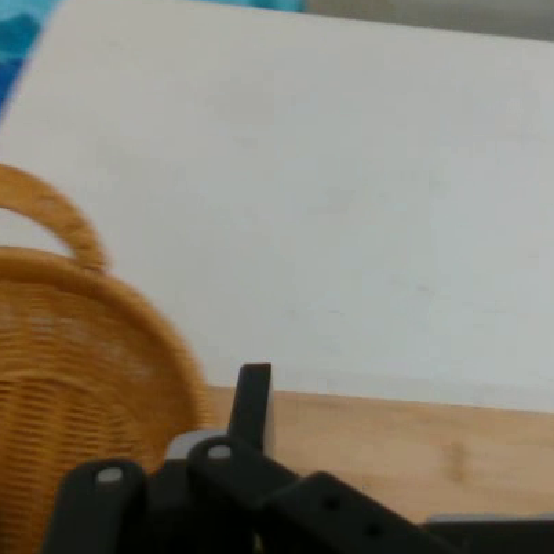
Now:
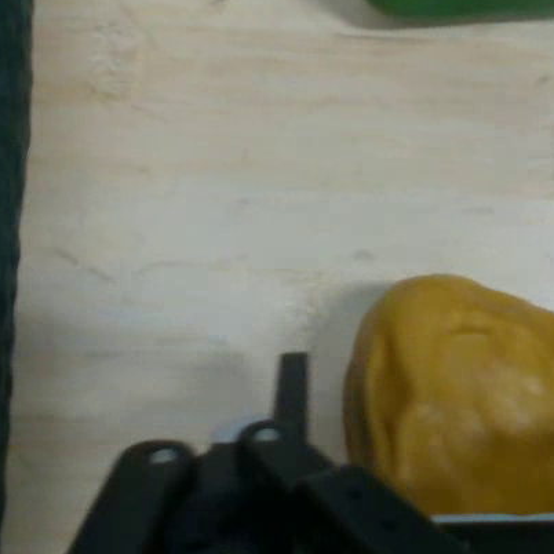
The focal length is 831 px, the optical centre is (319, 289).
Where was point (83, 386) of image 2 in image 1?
out of view
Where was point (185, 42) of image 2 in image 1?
out of view
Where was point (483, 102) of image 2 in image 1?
out of view
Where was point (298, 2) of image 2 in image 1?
out of view
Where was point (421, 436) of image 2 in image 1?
out of view
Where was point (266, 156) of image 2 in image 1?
out of view
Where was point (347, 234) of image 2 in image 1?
out of view
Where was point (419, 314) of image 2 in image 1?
out of view
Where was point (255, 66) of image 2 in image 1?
out of view
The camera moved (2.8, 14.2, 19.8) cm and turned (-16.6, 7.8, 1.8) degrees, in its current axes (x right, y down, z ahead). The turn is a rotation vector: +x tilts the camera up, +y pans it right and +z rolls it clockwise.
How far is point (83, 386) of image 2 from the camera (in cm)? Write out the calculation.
Match in image 1: out of view, so can't triangulate
Depth by eye ≈ 22.5 cm
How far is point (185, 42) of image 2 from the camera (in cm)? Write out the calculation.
Match in image 1: out of view, so can't triangulate
Depth by eye ≈ 24.7 cm
